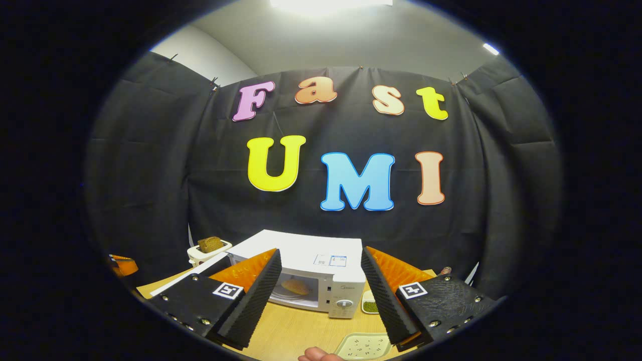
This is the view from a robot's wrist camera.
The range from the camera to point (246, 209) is 763 millimeters.
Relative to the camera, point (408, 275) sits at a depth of 85 millimeters.
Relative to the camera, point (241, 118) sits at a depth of 781 millimeters.
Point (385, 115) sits 709 millimeters from the camera.
